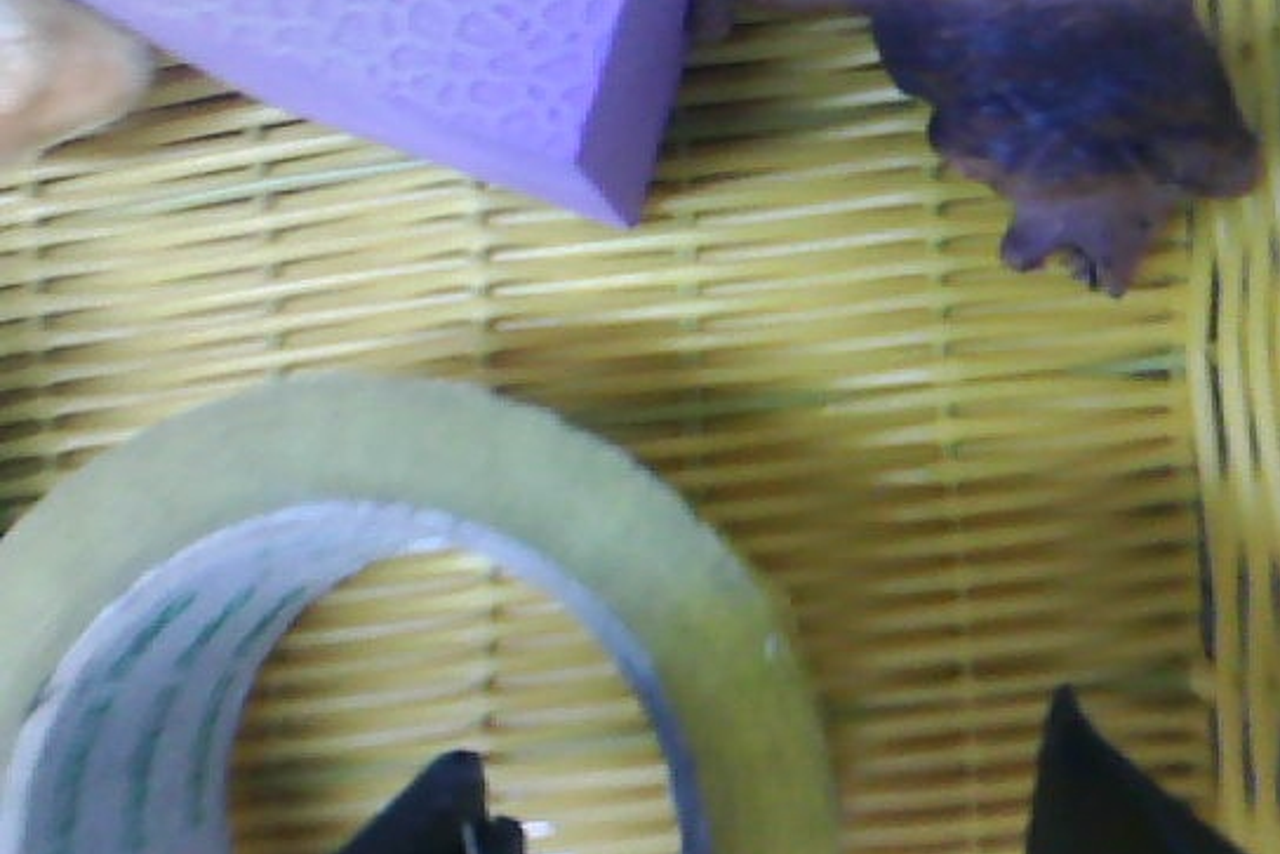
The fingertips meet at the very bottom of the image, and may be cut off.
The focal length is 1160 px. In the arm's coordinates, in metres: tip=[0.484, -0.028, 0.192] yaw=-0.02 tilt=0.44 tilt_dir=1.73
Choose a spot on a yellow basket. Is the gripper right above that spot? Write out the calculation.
Yellow basket: pixel (991, 474)
Spot straight below the gripper: (783, 808)
Gap right in the image ≈ 0.030 m
Gap up in the image ≈ 0.042 m
Image right, in the arm's axes = (cos(yaw), sin(yaw)) = (cos(-0.02), sin(-0.02)) = (1.000, -0.020)
Image up, in the arm's axes = (-sin(yaw), cos(yaw)) = (0.020, 1.000)
Move = gap right × image right + gap up × image up = 0.030 × (1.000, -0.020) + 0.042 × (0.020, 1.000) = (0.031, 0.041) m
New position = tip + move = (0.484, -0.028) + (0.031, 0.041) = (0.515, 0.013) m
Length of the move = √(0.031² + 0.041²) = 0.051 m
Lined up (within 0.02 m)? 0.051 ≥ 0.02, so no
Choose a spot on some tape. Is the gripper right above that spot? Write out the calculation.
Tape: pixel (154, 579)
Spot straight below the gripper: (783, 808)
Gap right in the image ≈ -0.072 m
Gap up in the image ≈ 0.028 m
Image right, in the arm's axes = (cos(yaw), sin(yaw)) = (cos(-0.02), sin(-0.02)) = (1.000, -0.020)
Image up, in the arm's axes = (-sin(yaw), cos(yaw)) = (0.020, 1.000)
Move = gap right × image right + gap up × image up = -0.072 × (1.000, -0.020) + 0.028 × (0.020, 1.000) = (-0.071, 0.029) m
New position = tip + move = (0.484, -0.028) + (-0.071, 0.029) = (0.413, 0.001) m
Length of the move = √((-0.071)² + 0.029²) = 0.077 m
Lined up (within 0.02 m)? 0.077 ≥ 0.02, so no
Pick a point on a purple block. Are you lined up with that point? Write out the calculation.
Purple block: pixel (530, 81)
Spot straight below the gripper: (783, 808)
Gap right in the image ≈ -0.023 m
Gap up in the image ≈ 0.079 m
Image right, in the arm's axes = (cos(yaw), sin(yaw)) = (cos(-0.02), sin(-0.02)) = (1.000, -0.020)
Image up, in the arm's axes = (-sin(yaw), cos(yaw)) = (0.020, 1.000)
Move = gap right × image right + gap up × image up = -0.023 × (1.000, -0.020) + 0.079 × (0.020, 1.000) = (-0.021, 0.079) m
New position = tip + move = (0.484, -0.028) + (-0.021, 0.079) = (0.463, 0.051) m
Length of the move = √((-0.021)² + 0.079²) = 0.082 m
Lined up (within 0.02 m)? 0.082 ≥ 0.02, so no
